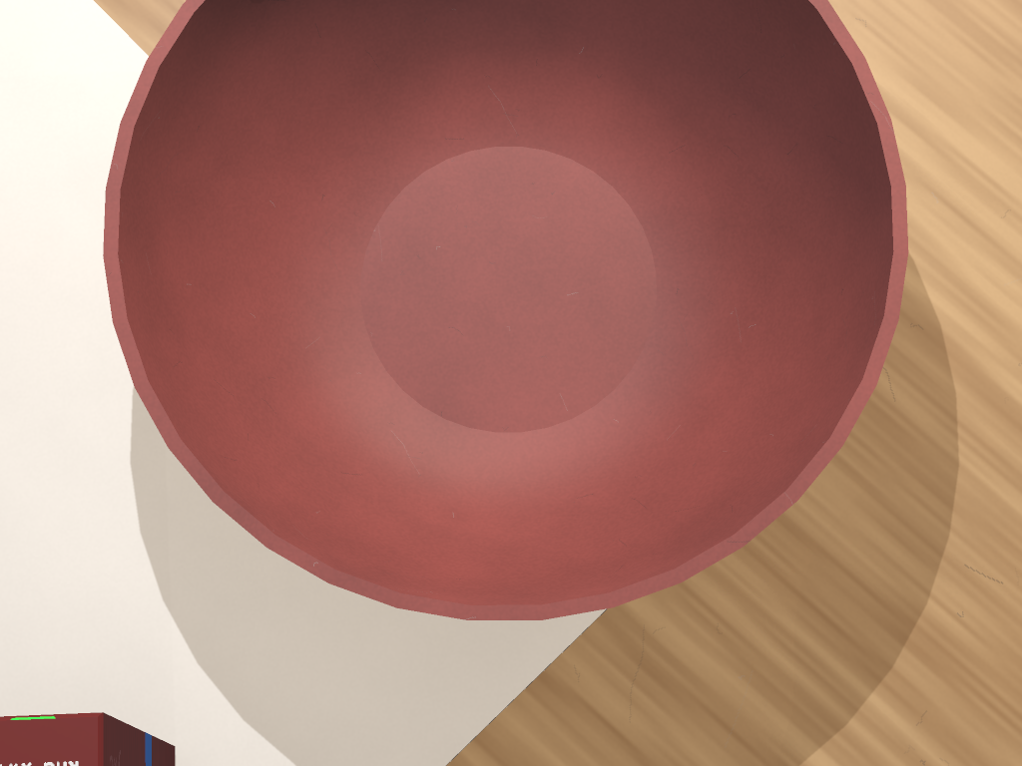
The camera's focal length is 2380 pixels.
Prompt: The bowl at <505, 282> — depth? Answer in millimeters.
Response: 530

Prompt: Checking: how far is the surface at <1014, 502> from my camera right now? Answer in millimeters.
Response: 523

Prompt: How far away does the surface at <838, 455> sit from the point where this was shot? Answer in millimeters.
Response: 526

